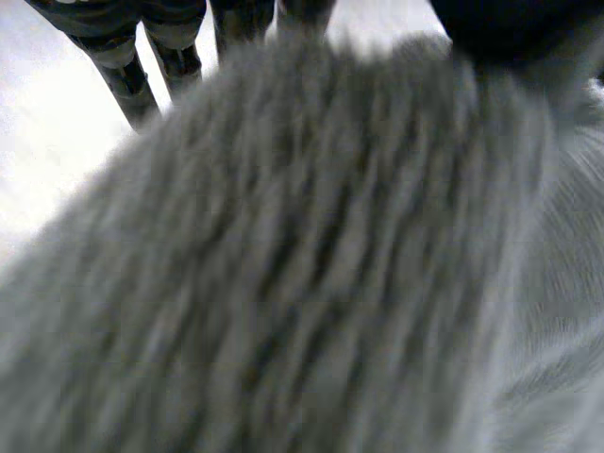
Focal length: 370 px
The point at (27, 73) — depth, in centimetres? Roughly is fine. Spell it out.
Eighty-six centimetres

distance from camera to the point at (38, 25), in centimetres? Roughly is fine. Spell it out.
Ninety-two centimetres

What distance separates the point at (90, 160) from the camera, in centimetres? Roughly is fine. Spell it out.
Seventy-eight centimetres

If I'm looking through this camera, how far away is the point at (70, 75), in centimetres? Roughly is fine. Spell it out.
Eighty-seven centimetres

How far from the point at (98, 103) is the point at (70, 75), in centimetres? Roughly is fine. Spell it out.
Eleven centimetres

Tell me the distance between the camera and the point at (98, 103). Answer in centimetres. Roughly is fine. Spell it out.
Eighty-five centimetres

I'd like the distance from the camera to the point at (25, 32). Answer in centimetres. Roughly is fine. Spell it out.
Ninety-one centimetres

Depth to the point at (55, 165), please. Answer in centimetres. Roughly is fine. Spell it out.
Seventy-six centimetres

